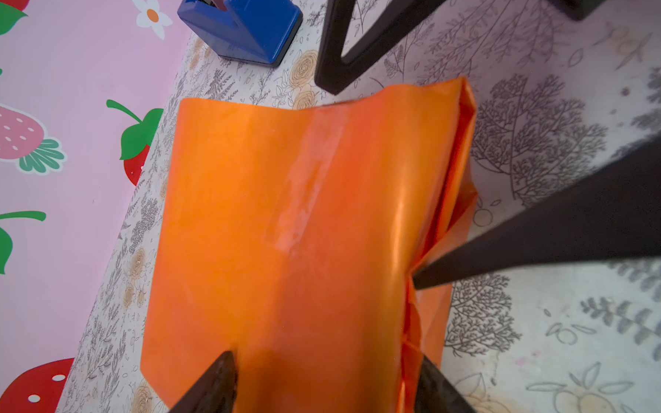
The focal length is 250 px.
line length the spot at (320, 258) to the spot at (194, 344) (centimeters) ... 7.5
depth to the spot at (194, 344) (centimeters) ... 10.7
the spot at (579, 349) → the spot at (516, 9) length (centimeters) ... 17.5
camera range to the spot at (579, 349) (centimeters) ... 10.1
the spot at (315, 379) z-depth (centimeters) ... 7.3
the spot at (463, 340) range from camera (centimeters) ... 12.1
